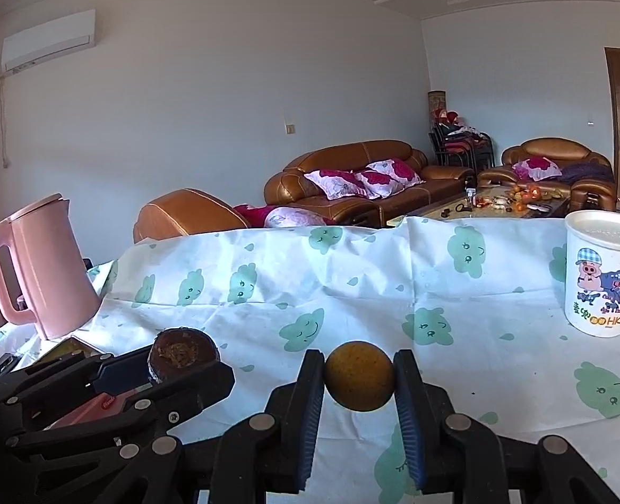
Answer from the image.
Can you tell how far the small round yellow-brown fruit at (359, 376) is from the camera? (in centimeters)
10.4
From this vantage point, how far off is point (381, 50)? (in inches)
137.1
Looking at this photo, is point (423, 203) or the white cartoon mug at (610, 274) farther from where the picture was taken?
point (423, 203)
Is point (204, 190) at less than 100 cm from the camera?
No
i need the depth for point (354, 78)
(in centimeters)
331.1
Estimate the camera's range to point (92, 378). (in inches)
5.1
